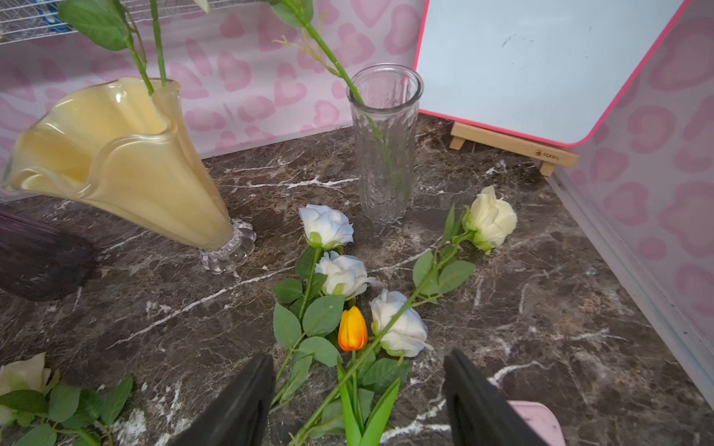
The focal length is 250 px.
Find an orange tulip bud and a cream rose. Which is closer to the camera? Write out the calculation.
Orange tulip bud: at (351, 328), depth ≈ 28.9 cm
Cream rose: at (491, 218), depth ≈ 32.6 cm
Compare the depths: 28.9 < 32.6
Answer: orange tulip bud
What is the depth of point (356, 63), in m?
0.478
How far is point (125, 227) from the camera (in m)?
0.460
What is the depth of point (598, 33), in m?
0.306
